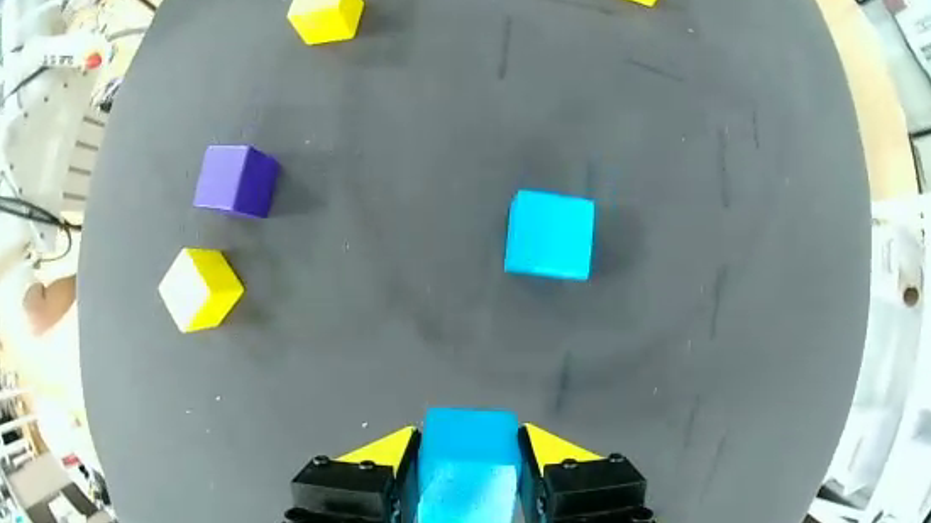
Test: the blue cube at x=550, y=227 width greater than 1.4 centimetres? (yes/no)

yes

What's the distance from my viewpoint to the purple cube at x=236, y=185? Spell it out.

twelve centimetres

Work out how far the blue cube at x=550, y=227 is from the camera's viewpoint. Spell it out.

thirteen centimetres

